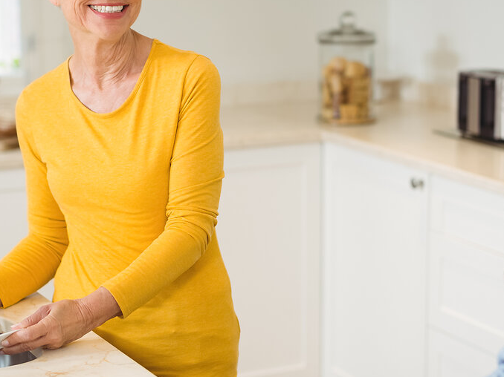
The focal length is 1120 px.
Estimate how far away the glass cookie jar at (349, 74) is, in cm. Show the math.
Opposite edges: (347, 10), (346, 124)
True span ≈ 36.0 cm
Apparent span = sqrt((347 - 346)^2 + (124 - 10)^2) = 114 px
Depth = focal length * true span / apparent span = 1120 * 36.0 / 114 = 353.7 cm
